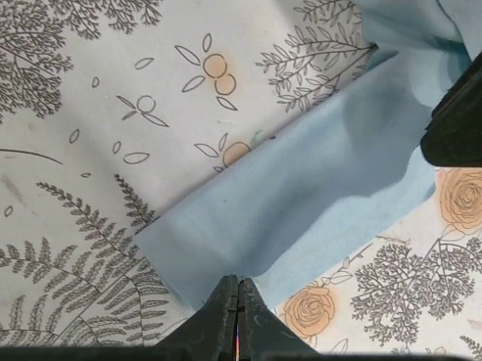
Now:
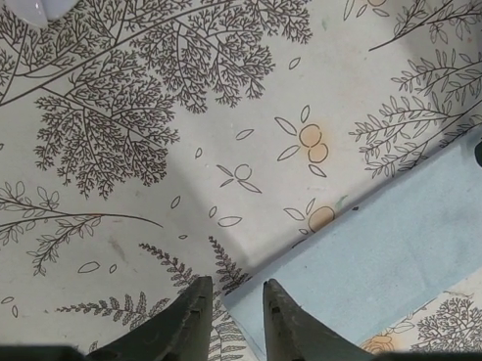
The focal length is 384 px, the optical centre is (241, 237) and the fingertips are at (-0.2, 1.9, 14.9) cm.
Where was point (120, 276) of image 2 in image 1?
[17, 220]
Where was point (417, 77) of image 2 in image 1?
[321, 7]
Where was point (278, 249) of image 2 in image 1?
[192, 187]
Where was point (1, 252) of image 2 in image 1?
out of view
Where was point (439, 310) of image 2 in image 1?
[376, 258]
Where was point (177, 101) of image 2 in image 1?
[67, 25]
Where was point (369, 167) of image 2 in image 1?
[282, 100]
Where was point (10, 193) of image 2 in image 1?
out of view
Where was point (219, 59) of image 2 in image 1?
out of view
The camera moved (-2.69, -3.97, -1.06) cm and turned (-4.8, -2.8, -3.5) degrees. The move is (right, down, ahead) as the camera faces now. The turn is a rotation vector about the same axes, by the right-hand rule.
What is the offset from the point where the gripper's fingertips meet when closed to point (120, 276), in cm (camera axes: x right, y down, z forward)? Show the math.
In image 1: (17, 220)
Lens distortion: small
Corrected for the turn = (17, 220) rotated by (4.8, 2.8, 3.5) degrees = (42, 176)
Parallax in y = 176 - 276 = -100 px
Pixels from centre = 176 - 237 = -61 px
Depth = (focal length * move down - pixels from centre * move ahead) / parallax = (384 * (-3.97) - (-61) * (-1.06)) / (-100) = (-1524.48 - 64.66) / (-100) = -1589.14 / (-100) = 15.9 cm
Right of the camera = (x - centre x) * depth / focal length = (120 - 241) * 15.9 / 384 = -5.0 cm
Down from the camera = (y - centre y) * depth / focal length = (276 - 237) * 15.9 / 384 = 1.6 cm
From the fingertips = (right, down, depth) - fingertips = (-5.0, 1.6, 15.9) - (-0.2, 1.9, 14.9) = (-4.8, -0.3, 1.0) cm
Between the fingers? maybe
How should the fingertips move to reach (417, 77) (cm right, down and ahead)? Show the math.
In image 1: (321, 7)
Lens distortion: small
Corrected for the turn = (321, 7) rotated by (4.8, 2.8, 3.5) degrees = (362, -36)
Parallax in y = -36 - 77 = -113 px
Pixels from centre = -36 - 237 = -273 px
Depth = (focal length * move down - pixels from centre * move ahead) / parallax = (384 * (-3.97) - (-273) * (-1.06)) / (-113) = (-1524.48 - 289.38) / (-113) = -1813.86 / (-113) = 16.1 cm
Right of the camera ~ 7.5 cm
Down from the camera ~ -6.8 cm
From the fingertips = (right, down, depth) - fingertips = (7.5, -6.8, 16.1) - (-0.2, 1.9, 14.9) = (7.7, -8.7, 1.2) cm
Between the fingers? no
